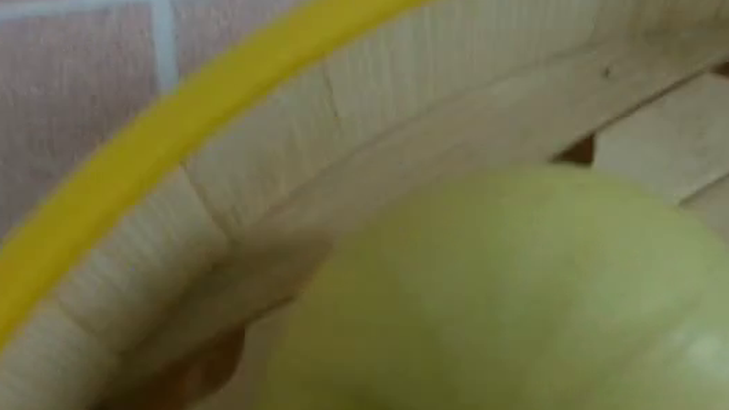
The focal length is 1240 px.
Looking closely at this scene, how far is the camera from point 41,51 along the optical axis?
0.202 metres

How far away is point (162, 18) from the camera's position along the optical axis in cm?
20.2

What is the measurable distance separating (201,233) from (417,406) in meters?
0.051

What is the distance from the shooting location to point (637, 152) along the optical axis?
0.555 ft

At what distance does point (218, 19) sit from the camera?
0.662 feet

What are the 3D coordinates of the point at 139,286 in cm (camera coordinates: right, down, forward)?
(-2.6, 1.0, 15.4)

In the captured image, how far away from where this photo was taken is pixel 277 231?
0.548 ft

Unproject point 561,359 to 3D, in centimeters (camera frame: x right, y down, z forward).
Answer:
(1.8, 1.4, 11.2)

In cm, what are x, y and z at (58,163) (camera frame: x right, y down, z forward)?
(-4.5, -0.6, 19.5)

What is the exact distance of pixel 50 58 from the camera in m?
0.201

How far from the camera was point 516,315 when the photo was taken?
0.115 meters

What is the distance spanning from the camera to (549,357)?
0.113 meters

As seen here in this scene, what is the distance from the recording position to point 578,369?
0.367 ft
